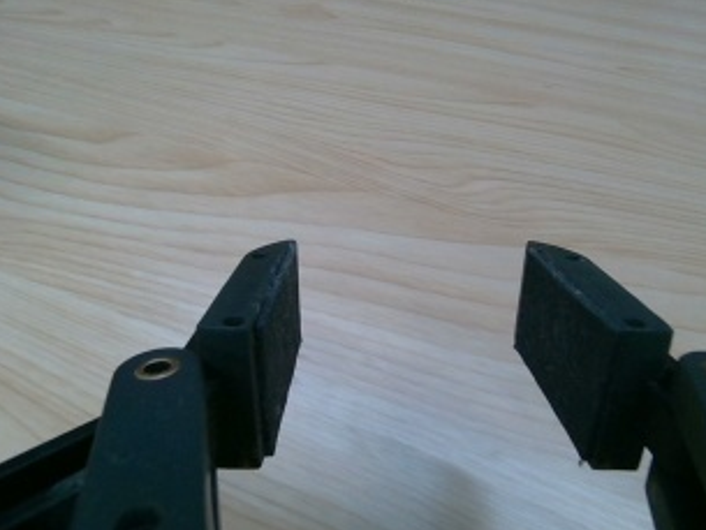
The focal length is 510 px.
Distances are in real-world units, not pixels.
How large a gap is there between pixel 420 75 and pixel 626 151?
0.365ft

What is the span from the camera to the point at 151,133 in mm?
230

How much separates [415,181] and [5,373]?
15.3 centimetres

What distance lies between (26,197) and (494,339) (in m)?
0.18

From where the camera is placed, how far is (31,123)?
9.35 inches

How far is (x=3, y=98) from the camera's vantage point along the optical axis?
0.25 m

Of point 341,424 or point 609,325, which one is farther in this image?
point 341,424

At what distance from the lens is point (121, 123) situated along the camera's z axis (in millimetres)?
236

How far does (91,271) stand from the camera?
173 millimetres

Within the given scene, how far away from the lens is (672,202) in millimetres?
196

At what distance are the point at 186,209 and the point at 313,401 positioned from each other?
0.10 metres

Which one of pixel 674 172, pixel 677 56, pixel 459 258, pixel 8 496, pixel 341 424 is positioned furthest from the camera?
pixel 677 56

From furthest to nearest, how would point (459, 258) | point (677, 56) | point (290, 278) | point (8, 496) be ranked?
1. point (677, 56)
2. point (459, 258)
3. point (290, 278)
4. point (8, 496)

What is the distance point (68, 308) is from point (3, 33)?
0.24 m

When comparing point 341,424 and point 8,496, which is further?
point 341,424

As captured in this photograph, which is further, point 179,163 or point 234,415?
point 179,163

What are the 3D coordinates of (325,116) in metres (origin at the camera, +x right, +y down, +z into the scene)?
(-0.013, -0.070, 0.239)

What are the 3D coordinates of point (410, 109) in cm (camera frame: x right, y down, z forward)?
(2.8, -7.6, 24.4)

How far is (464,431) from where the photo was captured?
5.28 inches

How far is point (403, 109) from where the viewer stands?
0.24 meters

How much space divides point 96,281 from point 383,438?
0.11 metres

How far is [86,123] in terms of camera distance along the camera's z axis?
9.33 inches

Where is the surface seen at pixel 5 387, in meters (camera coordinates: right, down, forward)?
(-0.098, 0.035, 0.144)
